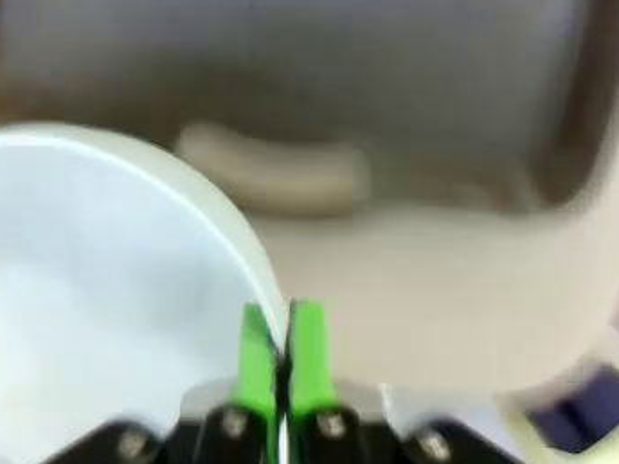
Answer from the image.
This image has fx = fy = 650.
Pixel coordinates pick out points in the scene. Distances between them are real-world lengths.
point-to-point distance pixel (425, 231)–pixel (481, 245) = 3.2 cm.
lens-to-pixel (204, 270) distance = 17.0 cm.
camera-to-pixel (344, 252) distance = 31.8 cm.
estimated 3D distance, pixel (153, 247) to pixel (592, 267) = 26.0 cm.
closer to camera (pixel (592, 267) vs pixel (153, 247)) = Pixel (153, 247).
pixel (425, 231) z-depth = 31.7 cm.
